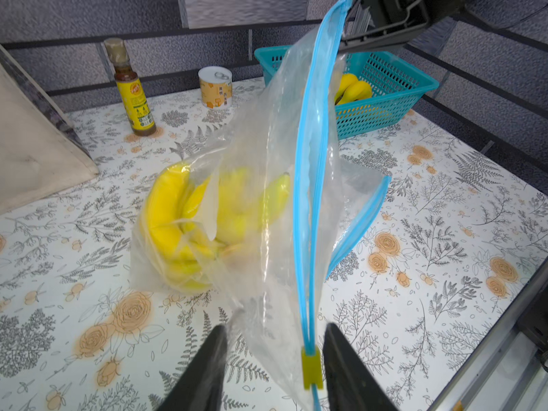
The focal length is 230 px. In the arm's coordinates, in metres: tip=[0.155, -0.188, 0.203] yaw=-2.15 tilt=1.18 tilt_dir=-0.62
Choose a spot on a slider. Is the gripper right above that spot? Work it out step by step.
Slider: pixel (312, 368)
Where the gripper would land: (253, 382)
Offset right in the picture ~ 0.013 m
Offset up in the picture ~ -0.011 m (as if seen from straight overhead; perspective puts the point's pixel above the landing spot)
Picture right, in the arm's axes = (cos(yaw), sin(yaw)) = (cos(-2.15), sin(-2.15)) = (-0.547, -0.837)
Picture up, in the arm's axes = (-sin(yaw), cos(yaw)) = (0.837, -0.547)
Move = offset right * picture right + offset up * picture up = 0.013 * (-0.547, -0.837) + (-0.011) * (0.837, -0.547) = (-0.016, -0.005) m
New position = tip + move = (0.155, -0.188) + (-0.016, -0.005) = (0.139, -0.193) m
Distance to move = sqrt((-0.016)**2 + (-0.005)**2) = 0.017 m
Lined up (within 0.02 m)? 0.017 < 0.02, so yes
